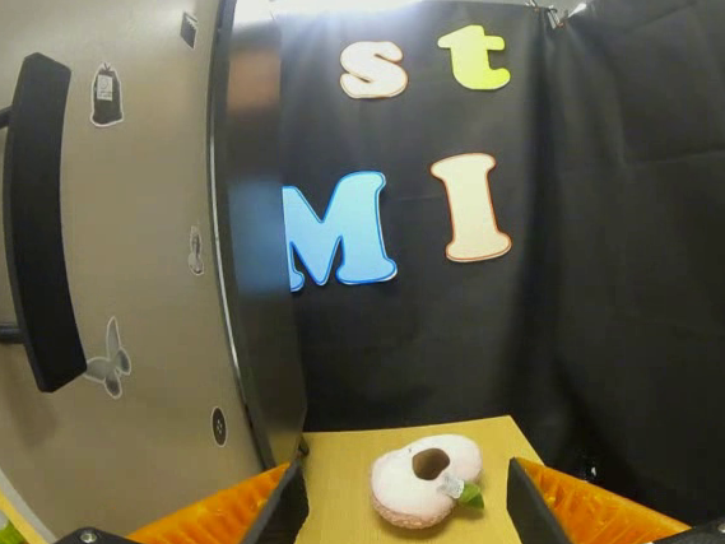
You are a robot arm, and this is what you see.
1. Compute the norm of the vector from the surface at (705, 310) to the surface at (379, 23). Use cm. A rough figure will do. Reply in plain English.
The distance separating the surface at (705, 310) and the surface at (379, 23) is roughly 118 cm.
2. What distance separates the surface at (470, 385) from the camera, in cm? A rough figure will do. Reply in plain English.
Seen from the camera, the surface at (470, 385) lies at a depth of 94 cm.
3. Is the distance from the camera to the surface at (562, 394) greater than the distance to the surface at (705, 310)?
Yes
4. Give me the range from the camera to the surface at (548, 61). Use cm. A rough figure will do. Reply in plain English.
The surface at (548, 61) lies at roughly 94 cm from the camera.
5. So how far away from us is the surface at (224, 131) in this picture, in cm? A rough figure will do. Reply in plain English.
The range from the camera to the surface at (224, 131) is 40 cm.
